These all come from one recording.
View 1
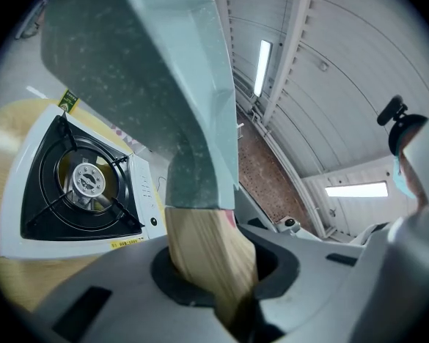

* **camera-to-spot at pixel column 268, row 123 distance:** 3.01 m.
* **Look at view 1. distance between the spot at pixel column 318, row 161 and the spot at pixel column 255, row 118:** 2.06 m.
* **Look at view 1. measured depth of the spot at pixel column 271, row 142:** 2.68 m.
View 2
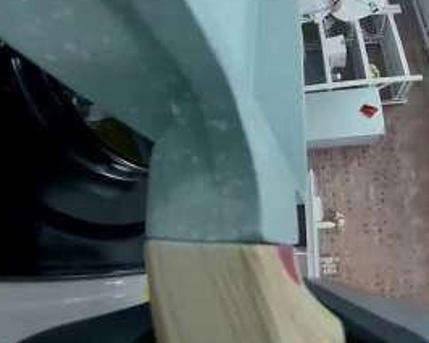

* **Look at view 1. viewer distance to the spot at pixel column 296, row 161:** 2.63 m.
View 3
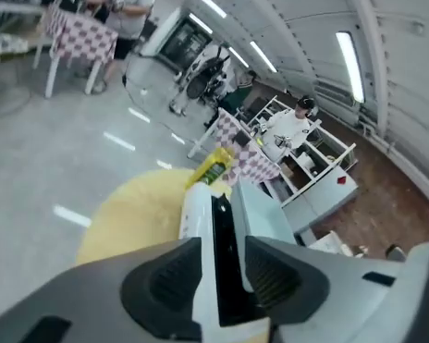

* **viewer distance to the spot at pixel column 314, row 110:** 2.71 m.
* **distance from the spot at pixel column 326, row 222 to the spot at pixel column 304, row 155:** 1.43 m.
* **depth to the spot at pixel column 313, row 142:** 2.93 m.
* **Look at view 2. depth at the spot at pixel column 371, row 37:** 2.52 m.
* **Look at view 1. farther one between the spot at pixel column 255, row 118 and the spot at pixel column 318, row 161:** The spot at pixel column 255, row 118.
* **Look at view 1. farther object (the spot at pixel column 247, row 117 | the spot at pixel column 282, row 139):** The spot at pixel column 247, row 117.
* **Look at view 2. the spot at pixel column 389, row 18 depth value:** 2.04 m.
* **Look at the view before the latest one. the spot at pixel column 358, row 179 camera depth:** 2.51 m.
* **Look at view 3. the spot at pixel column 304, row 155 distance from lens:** 2.56 m.
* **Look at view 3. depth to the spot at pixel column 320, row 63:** 2.11 m.
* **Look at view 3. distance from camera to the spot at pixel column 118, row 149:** 1.21 m.
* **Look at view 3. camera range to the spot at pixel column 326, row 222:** 2.20 m.
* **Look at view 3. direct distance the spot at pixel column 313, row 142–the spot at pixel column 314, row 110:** 0.80 m.
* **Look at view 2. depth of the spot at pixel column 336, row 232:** 2.52 m.
